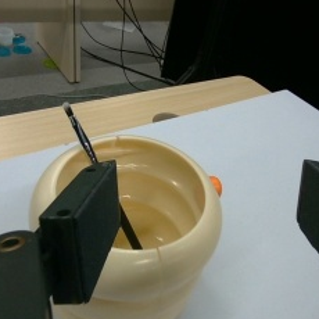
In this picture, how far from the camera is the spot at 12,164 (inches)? approx. 11.9 inches
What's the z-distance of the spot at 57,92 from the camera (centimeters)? approx. 168.8 centimeters
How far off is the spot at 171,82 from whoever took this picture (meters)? approx. 1.859 meters
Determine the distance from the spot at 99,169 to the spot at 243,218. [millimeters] approx. 229 millimeters
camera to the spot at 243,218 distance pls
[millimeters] approx. 292 millimeters
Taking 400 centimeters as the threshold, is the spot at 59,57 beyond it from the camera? no
